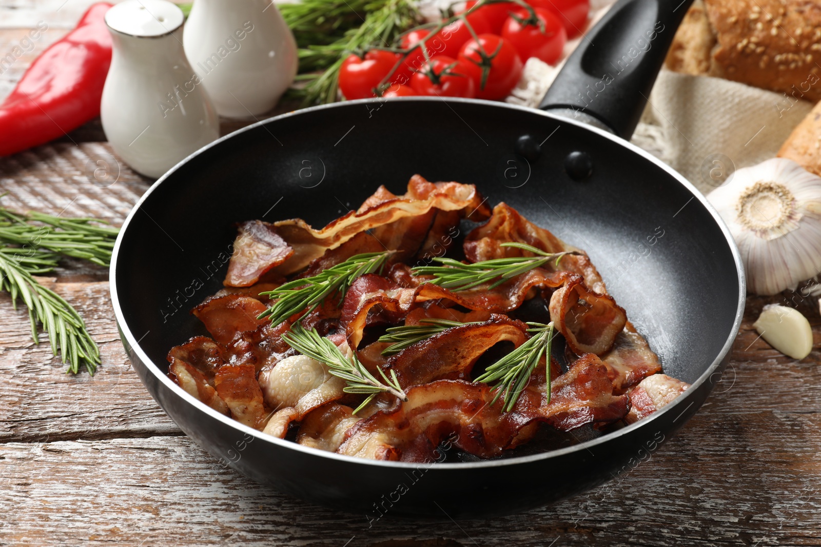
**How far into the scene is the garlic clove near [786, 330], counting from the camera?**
41.5 cm

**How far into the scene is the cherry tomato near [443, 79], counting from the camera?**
52.4 cm

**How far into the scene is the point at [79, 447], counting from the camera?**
37.7 cm

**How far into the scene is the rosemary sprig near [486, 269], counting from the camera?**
40.8 cm

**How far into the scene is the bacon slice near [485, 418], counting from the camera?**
35.3 cm

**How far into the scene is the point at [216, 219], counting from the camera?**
44.3 cm

